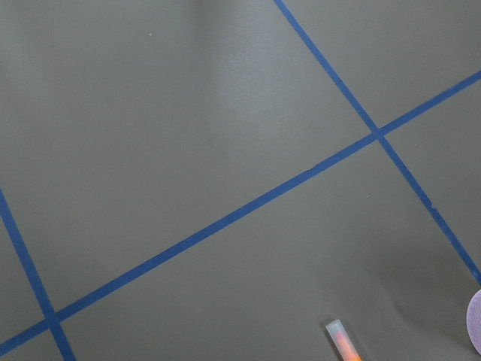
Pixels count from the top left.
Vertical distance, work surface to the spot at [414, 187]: 0.0 cm
